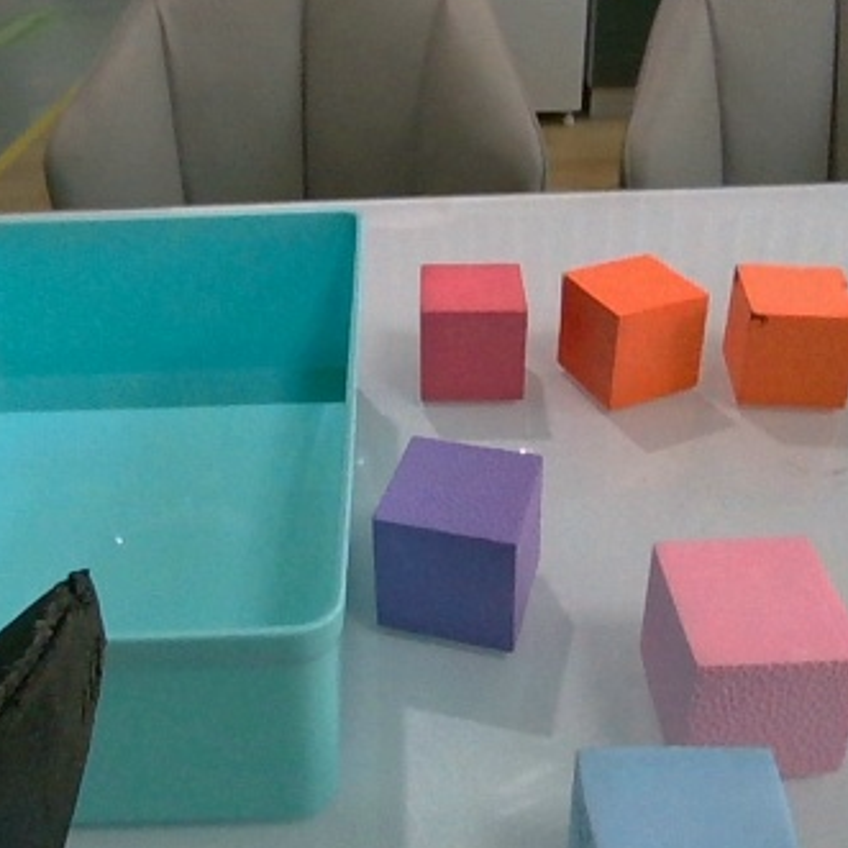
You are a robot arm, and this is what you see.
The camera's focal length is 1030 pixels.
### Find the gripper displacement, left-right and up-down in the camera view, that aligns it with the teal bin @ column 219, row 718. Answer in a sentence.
To point right at the teal bin @ column 219, row 718, I need to shift 64 mm left and 190 mm down.

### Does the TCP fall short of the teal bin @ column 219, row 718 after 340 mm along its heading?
No.

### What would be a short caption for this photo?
Colored blocks beside a teal bin

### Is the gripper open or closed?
I can't tell for sure, because only one dark finger-like piece is visible at the lower left edge.

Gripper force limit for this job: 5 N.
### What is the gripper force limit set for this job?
5 N

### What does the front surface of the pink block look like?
It has a rough, pebbled texture.

